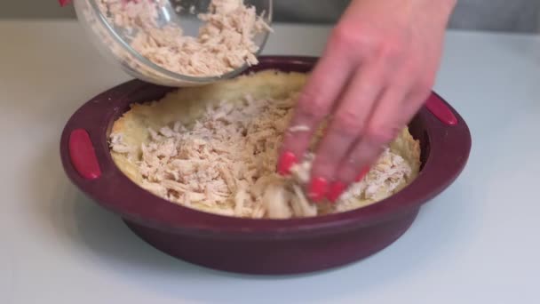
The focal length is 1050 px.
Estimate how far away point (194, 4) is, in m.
0.88
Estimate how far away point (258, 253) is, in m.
0.72
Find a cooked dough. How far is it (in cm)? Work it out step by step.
Pixel: (241, 150)
Opposite edges: (110, 134), (416, 174)
Span in the image = √((416 - 110)² + (174 - 134)²) = 309 px
Actual span ≈ 25.2 cm
Distance = focal length · actual span / span in the image = 1050 · 25.2 / 309 = 85.6 cm
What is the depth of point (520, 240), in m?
0.79
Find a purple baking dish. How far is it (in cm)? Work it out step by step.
Pixel: (256, 234)
Opposite edges: (75, 184), (440, 191)
Span in the image = √((440 - 75)² + (191 - 184)²) = 365 px
Actual span ≈ 25.5 cm
Distance = focal length · actual span / span in the image = 1050 · 25.5 / 365 = 73.4 cm
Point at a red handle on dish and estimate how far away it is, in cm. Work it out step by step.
Pixel: (83, 155)
Opposite edges: (75, 130), (92, 179)
Span in the image = √((92 - 75)² + (179 - 130)²) = 52 px
Actual span ≈ 3.8 cm
Distance = focal length · actual span / span in the image = 1050 · 3.8 / 52 = 76.7 cm
